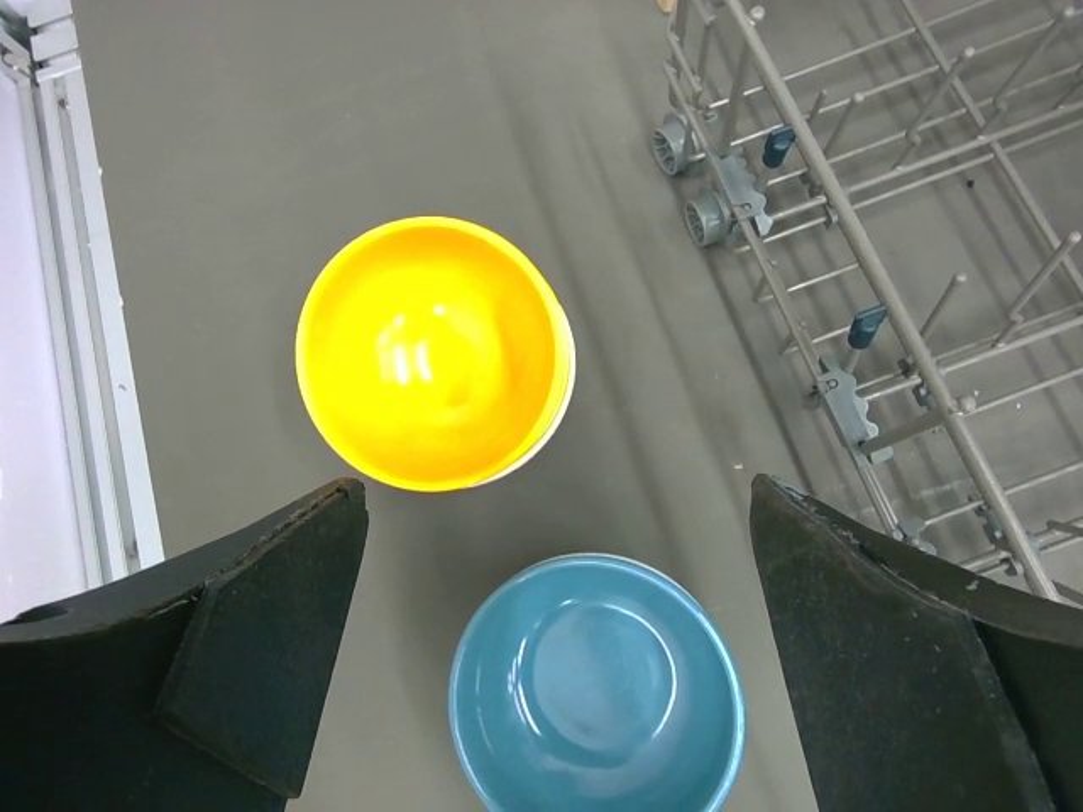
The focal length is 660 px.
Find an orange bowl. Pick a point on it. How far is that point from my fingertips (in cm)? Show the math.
Where the fingertips would meet: at (554, 492), depth ≈ 14.9 cm
Orange bowl: at (432, 354), depth ≈ 29.8 cm
Ahead = object depth - fingertip depth = 29.8 - 14.9 = 14.9 cm
Right of the fingertips ≈ -5.4 cm
Down from the fingertips ≈ -4.3 cm
Total distance = √(ahead² + right² + down²) = √(14.9² + (-5.4)² + (-4.3)²) = 16.4 cm
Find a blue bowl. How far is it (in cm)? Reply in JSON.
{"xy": [596, 685], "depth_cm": 29.4}
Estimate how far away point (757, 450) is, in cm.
34.6
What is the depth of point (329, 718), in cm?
34.0
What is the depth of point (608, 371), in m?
0.362
